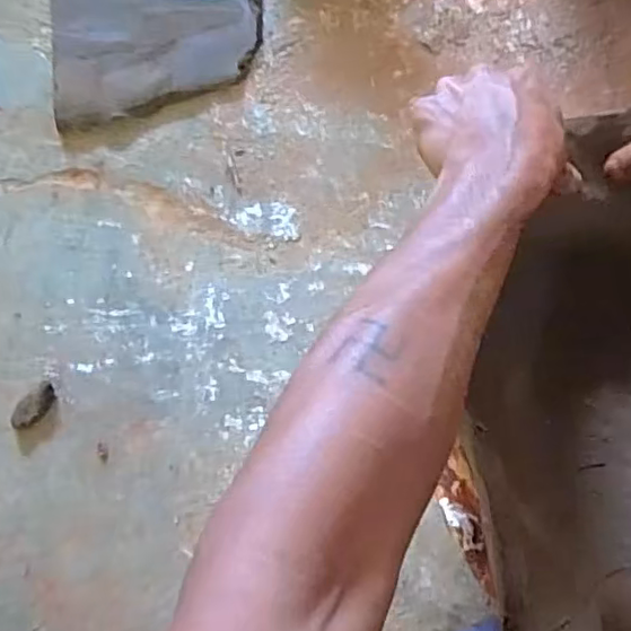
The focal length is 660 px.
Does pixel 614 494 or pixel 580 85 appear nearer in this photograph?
pixel 614 494

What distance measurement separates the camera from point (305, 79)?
60.0 cm

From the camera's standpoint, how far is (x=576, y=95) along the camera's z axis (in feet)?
1.829

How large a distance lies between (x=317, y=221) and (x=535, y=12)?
27.3cm

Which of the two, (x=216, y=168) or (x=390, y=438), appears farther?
(x=216, y=168)

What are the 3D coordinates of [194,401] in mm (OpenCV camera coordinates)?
(-102, 74, 585)

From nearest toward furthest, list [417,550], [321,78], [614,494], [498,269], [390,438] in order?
[390,438]
[498,269]
[614,494]
[417,550]
[321,78]

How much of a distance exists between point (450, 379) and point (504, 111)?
0.174 m

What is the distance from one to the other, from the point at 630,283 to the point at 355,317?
31.9 cm

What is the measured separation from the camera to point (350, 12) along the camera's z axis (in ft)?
1.969

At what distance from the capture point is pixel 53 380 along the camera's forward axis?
603 mm

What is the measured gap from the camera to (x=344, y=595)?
234 mm

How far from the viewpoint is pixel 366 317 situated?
0.289 m

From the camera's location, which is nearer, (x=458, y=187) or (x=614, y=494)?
(x=458, y=187)

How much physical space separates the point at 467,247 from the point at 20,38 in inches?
21.08

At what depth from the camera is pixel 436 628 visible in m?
0.522

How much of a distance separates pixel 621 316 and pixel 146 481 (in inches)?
16.37

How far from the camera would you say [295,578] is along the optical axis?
224 mm

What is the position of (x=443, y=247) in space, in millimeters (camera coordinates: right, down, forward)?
(62, -33, 311)

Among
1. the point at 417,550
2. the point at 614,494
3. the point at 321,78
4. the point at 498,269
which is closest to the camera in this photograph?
the point at 498,269

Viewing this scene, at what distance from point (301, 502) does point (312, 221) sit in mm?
386

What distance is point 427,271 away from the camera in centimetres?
30.3

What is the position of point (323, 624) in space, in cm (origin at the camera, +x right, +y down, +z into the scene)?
(0.3, 10.2, 22.2)
